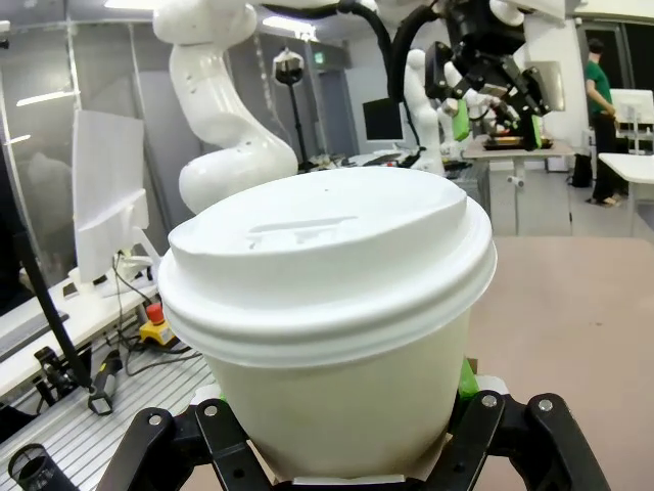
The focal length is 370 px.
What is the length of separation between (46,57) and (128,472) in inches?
126.39

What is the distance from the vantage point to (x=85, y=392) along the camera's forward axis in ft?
2.190

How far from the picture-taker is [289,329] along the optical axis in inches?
2.46

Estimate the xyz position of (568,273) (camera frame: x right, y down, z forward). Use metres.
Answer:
(0.385, 0.033, 0.507)

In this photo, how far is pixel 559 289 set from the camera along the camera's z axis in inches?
18.64

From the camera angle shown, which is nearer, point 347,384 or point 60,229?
point 347,384

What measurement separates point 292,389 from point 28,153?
9.839ft

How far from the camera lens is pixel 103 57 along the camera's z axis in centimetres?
244.6

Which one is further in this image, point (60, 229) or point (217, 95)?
point (60, 229)

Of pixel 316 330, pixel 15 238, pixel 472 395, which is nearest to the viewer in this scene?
pixel 316 330

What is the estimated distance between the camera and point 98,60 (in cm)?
241.0

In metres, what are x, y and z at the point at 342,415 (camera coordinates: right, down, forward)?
(0.003, 0.035, 0.074)

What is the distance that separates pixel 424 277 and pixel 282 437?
0.051 meters

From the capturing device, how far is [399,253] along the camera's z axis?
6.6 cm

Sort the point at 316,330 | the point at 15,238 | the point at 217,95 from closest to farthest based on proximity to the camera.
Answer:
1. the point at 316,330
2. the point at 15,238
3. the point at 217,95

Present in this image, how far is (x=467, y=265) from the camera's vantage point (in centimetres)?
7.1

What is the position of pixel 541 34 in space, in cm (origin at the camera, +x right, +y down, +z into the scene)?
(339.7, -346.2, 447.5)

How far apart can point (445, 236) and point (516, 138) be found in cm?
207.9

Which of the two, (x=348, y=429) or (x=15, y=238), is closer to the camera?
(x=348, y=429)

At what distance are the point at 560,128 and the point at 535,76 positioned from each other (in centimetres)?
599.2

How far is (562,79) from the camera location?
15.045 ft

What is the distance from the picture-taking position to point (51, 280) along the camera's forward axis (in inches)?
90.10

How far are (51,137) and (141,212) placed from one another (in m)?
1.986
